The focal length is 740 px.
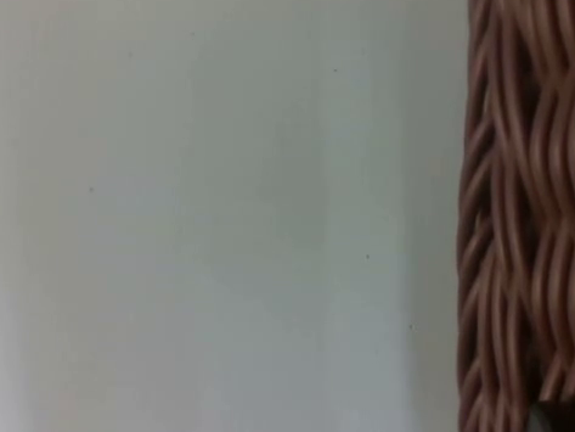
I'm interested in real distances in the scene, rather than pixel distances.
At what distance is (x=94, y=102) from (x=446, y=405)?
0.563 feet

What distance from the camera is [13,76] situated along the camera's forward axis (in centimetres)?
22.1

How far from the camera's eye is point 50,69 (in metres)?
0.23

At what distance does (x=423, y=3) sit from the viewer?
274mm

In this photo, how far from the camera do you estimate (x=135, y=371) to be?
0.781ft

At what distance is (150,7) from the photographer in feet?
0.77

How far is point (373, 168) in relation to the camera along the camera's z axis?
26.9cm

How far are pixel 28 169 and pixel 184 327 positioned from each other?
0.07 m

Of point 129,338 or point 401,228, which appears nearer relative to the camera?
point 129,338

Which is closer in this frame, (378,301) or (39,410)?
(39,410)

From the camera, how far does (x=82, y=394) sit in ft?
0.76

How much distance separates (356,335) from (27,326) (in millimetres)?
112

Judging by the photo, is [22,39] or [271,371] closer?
[22,39]

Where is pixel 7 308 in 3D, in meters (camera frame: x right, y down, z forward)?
(-0.082, 0.027, 0.222)

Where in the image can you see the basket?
(567, 185)

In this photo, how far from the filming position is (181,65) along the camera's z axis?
0.787 ft

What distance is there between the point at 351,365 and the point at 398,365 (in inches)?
0.79

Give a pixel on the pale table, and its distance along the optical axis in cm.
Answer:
[190, 236], 24.3 cm

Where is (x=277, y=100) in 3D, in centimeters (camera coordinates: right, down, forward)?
(-0.3, -3.9, 25.3)
